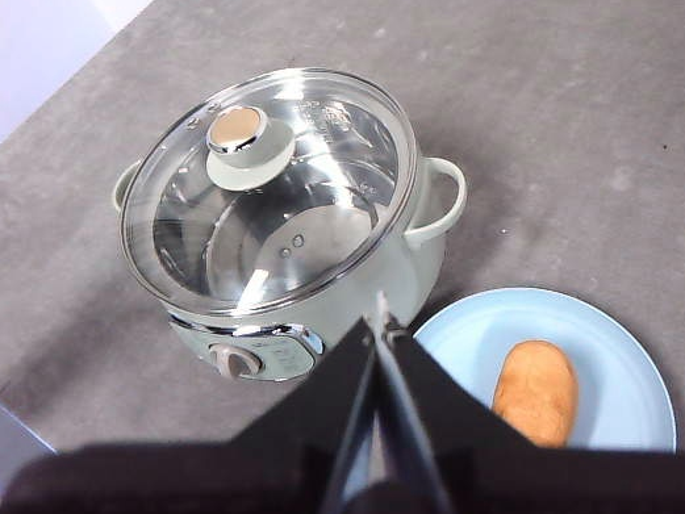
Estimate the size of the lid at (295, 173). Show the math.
Actual size ≈ 24.2 cm
Opposite edges: (135, 274), (400, 108)
Apparent size = √((400 − 135)² + (274 − 108)²) = 313 px
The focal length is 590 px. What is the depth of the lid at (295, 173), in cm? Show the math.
Depth = focal length × actual size ÷ apparent size = 590 × 24.2 ÷ 313 = 45.6 cm
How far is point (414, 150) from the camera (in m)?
0.445
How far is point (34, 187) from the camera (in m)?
0.750
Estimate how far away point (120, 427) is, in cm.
52.3
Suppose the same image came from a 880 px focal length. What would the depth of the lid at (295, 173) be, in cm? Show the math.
Depth = focal length × actual size ÷ apparent size = 880 × 24.2 ÷ 313 = 68.0 cm
